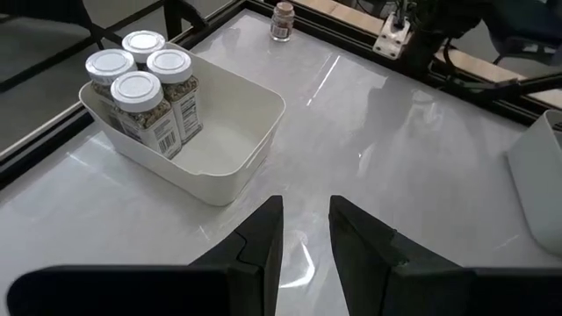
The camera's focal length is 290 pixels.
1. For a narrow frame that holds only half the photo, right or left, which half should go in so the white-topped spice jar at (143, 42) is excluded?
Right
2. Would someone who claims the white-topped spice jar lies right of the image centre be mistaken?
Yes
